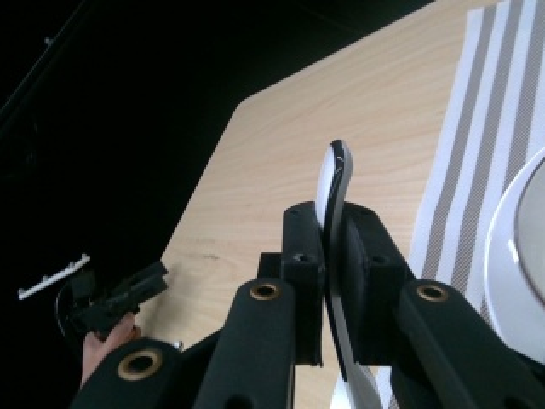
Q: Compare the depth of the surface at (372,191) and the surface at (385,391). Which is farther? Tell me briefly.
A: The surface at (372,191), it's more distant.
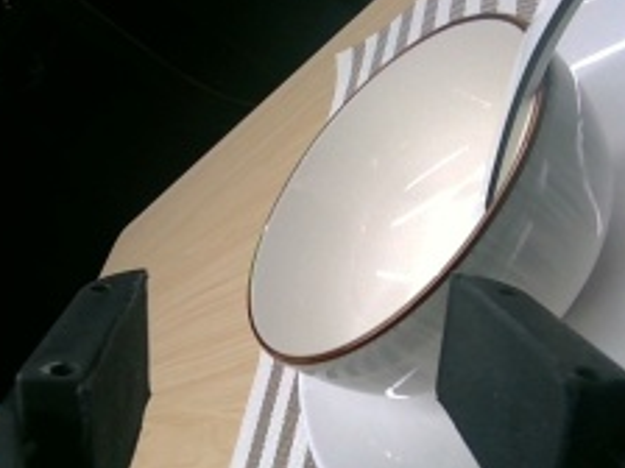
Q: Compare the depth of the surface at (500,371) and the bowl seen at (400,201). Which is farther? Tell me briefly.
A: The bowl seen at (400,201), it's more distant.
